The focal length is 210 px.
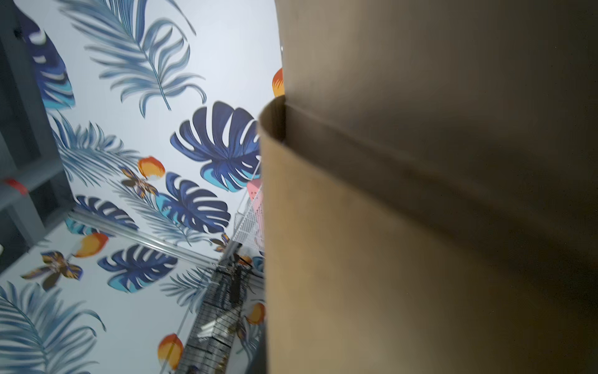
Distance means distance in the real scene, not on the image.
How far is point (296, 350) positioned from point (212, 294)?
2.689ft

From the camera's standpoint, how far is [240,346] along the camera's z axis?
742 millimetres

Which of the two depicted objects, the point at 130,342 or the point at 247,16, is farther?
the point at 130,342

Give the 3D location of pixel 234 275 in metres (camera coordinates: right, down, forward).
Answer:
(-0.199, 0.310, 0.756)

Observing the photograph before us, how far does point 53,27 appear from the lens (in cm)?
38.7

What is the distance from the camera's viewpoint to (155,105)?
0.472m

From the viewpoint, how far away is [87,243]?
71.8cm

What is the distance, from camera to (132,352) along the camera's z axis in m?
0.604

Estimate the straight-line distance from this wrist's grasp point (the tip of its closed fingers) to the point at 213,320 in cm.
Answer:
65.9

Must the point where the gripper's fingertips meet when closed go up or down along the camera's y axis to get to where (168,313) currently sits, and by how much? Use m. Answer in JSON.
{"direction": "down", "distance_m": 0.356}

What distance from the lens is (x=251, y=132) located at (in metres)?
0.488

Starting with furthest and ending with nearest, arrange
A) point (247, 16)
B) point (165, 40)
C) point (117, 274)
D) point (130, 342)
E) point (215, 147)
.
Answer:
1. point (117, 274)
2. point (130, 342)
3. point (215, 147)
4. point (165, 40)
5. point (247, 16)

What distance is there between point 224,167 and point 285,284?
0.509m

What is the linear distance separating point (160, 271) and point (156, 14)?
742 millimetres

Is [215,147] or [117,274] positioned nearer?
[215,147]

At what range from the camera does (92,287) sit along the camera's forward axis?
25.74 inches

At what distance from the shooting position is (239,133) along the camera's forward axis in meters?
0.491

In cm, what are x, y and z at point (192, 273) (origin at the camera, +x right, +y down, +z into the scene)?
(-37.7, 32.6, 80.7)

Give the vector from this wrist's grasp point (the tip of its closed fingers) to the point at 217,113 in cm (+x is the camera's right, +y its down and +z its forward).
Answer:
(-16.2, -19.6, 37.3)

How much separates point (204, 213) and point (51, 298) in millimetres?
466

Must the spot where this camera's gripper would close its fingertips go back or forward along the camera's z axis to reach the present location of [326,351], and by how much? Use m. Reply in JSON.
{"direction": "back", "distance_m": 0.018}

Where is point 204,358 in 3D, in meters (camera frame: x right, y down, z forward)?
(-0.237, 0.457, 0.584)

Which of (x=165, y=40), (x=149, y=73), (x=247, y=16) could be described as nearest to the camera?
(x=247, y=16)

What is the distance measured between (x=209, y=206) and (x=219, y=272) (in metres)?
0.306

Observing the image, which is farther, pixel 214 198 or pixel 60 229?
pixel 60 229

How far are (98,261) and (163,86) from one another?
63.2 cm

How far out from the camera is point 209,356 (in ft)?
1.891
